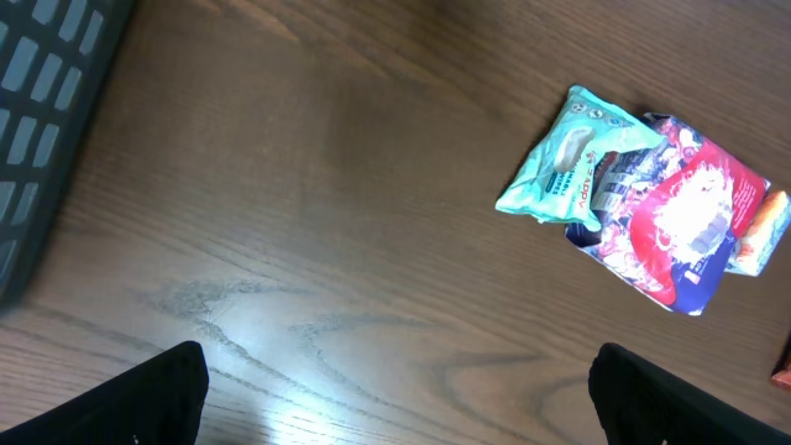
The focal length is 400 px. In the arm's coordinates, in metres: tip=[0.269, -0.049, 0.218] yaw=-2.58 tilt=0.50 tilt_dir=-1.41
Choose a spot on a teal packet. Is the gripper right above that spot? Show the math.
Teal packet: at (548, 193)
Where the gripper would land: (336, 265)
Error right in the image ~ 0.162 m
Error up in the image ~ 0.058 m
Image right, in the arm's axes = (cos(yaw), sin(yaw)) = (cos(-2.58), sin(-2.58)) = (-0.846, -0.533)
Image up, in the arm's axes = (-sin(yaw), cos(yaw)) = (0.533, -0.846)
Move = error right * image right + error up * image up = 0.162 * (-0.846, -0.533) + 0.058 * (0.533, -0.846) = (-0.106, -0.135) m
Target = tip + move = (0.269, -0.049) + (-0.106, -0.135) = (0.163, -0.184) m
Length of the move = sqrt((-0.106)**2 + (-0.135)**2) = 0.172 m
Lined up (within 0.02 m)? 0.172 >= 0.02, so no
